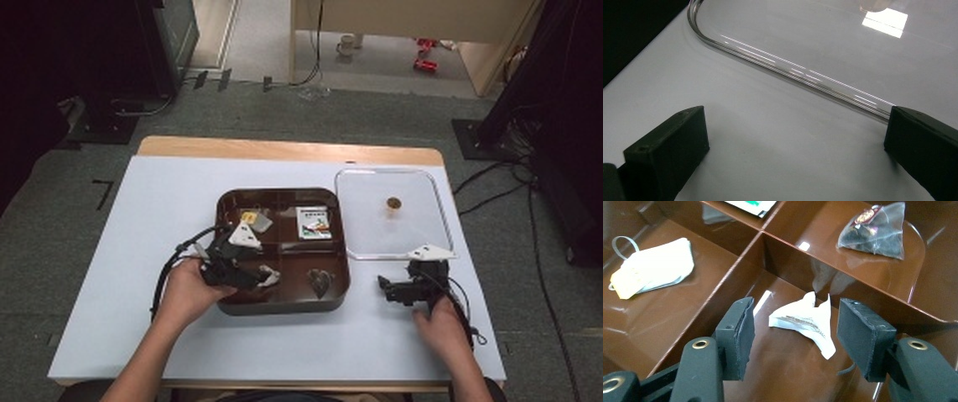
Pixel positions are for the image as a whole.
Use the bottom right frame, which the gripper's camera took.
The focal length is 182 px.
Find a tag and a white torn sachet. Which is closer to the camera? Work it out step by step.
Tag: at (626, 283), depth ≈ 14.5 cm
White torn sachet: at (805, 320), depth ≈ 12.2 cm
Compare the depths: 12.2 < 14.5
Answer: white torn sachet
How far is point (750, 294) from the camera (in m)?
0.15
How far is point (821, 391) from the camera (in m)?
0.13
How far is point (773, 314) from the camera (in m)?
0.14
